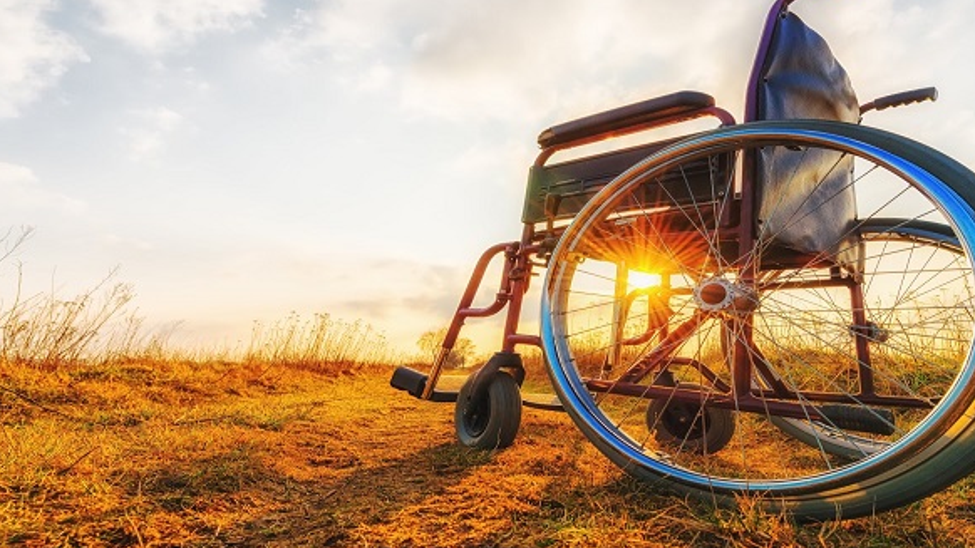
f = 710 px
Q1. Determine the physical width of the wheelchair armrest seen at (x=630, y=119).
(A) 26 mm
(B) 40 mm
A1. (B)

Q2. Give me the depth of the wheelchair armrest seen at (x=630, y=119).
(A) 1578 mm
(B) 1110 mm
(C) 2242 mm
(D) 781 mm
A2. (B)

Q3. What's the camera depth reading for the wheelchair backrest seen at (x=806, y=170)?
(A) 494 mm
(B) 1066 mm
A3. (B)

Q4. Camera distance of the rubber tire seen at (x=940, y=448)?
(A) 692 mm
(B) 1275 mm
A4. (A)

